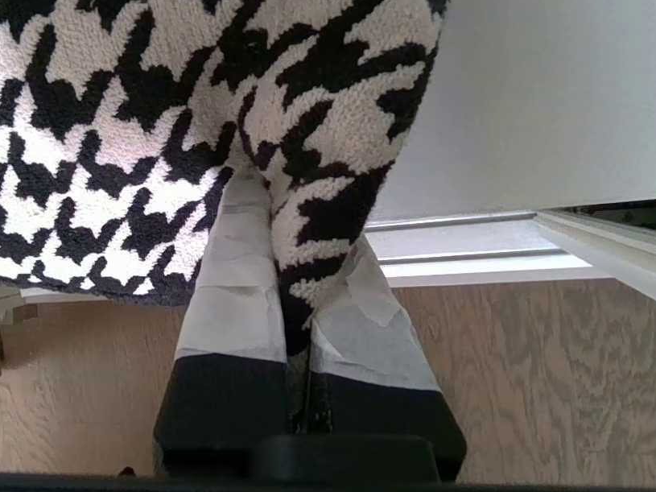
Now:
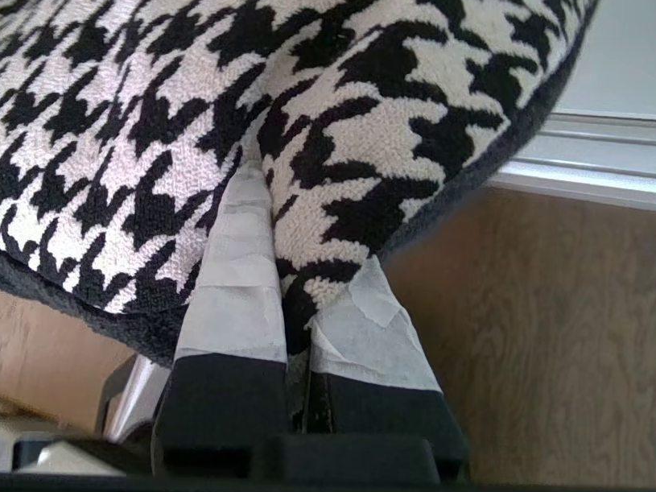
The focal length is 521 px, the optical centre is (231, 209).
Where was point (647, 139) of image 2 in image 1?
[475, 216]
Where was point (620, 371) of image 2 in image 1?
[521, 448]
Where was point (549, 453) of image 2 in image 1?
out of view
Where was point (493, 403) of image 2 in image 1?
out of view
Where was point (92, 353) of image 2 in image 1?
out of view
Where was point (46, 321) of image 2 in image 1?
out of view
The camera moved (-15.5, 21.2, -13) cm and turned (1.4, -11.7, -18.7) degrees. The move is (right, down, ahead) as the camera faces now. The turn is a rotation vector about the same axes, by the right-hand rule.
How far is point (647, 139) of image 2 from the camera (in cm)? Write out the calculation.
Same point in image 1: (475, 216)
Lens distortion: small
Corrected for the turn = (475, 216) rotated by (-1.4, 11.7, 18.7) degrees = (599, 337)
Parallax in y = 337 - 139 = 198 px
Pixels from centre = 337 - 209 = 128 px
Depth = (focal length * move down - pixels from centre * move ahead) / parallax = (521 * 21.2 - 128 * (-13)) / 198 = (11045.2 - (-1664)) / 198 = 12709.2 / 198 = 64.2 cm
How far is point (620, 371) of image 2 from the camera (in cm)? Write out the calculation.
Same point in image 1: (521, 448)
Lens distortion: small
Corrected for the turn = (521, 448) rotated by (-1.4, 11.7, 18.7) degrees = (569, 608)
Parallax in y = 608 - 371 = 237 px
Pixels from centre = 608 - 209 = 399 px
Depth = (focal length * move down - pixels from centre * move ahead) / parallax = (521 * 21.2 - 399 * (-13)) / 237 = (11045.2 - (-5187)) / 237 = 16232.2 / 237 = 68.5 cm
